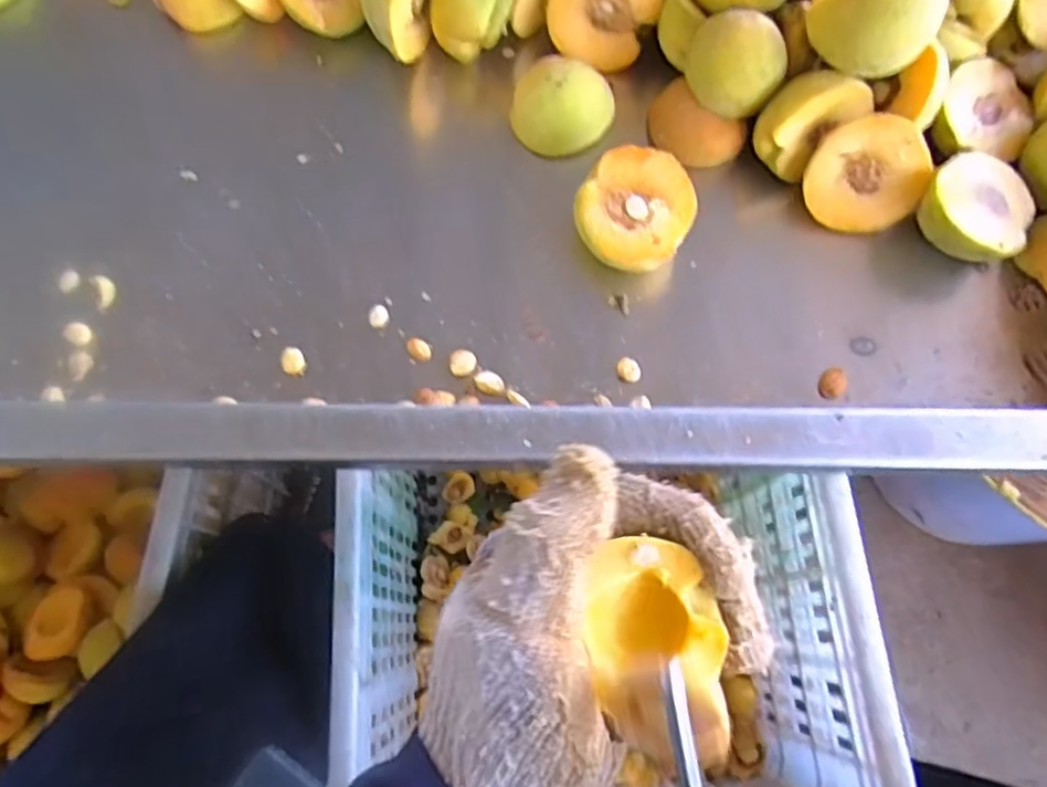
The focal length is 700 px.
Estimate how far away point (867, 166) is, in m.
0.38
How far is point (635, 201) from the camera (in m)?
0.38
